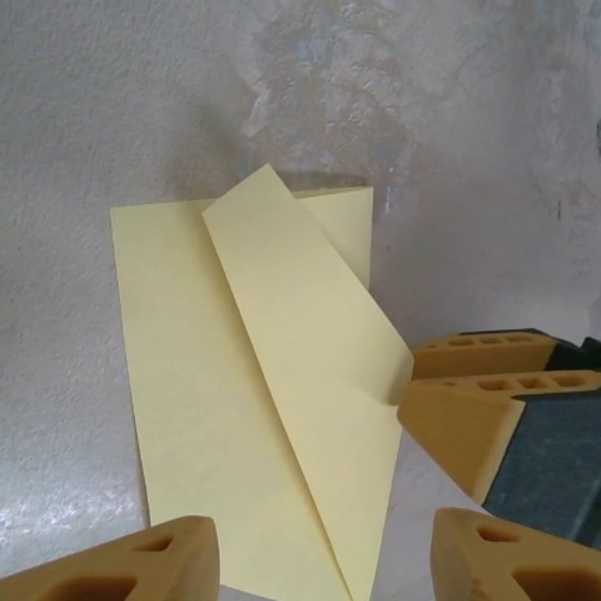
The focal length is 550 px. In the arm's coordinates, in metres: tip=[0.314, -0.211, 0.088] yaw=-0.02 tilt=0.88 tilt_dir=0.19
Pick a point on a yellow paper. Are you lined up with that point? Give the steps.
Yellow paper: at (216, 451)
Going straight down, the gripper lands at: (105, 416)
Error right in the picture ≈ 0.033 m
Error up in the picture ≈ -0.023 m
Picture right, in the arm's axes = (cos(yaw), sin(yaw)) = (cos(-0.02), sin(-0.02)) = (1.000, -0.020)
Picture up, in the arm's axes = (-sin(yaw), cos(yaw)) = (0.020, 1.000)
Move = error right × picture right + error up × picture up = 0.033 × (1.000, -0.020) + (-0.023) × (0.020, 1.000) = (0.033, -0.024) m
Goal = tip + move = (0.314, -0.211) + (0.033, -0.024) = (0.347, -0.235) m
Length of the move = √(0.033² + (-0.024)²) = 0.041 m
Lined up (within 0.02 m)? 0.041 ≥ 0.02, so no
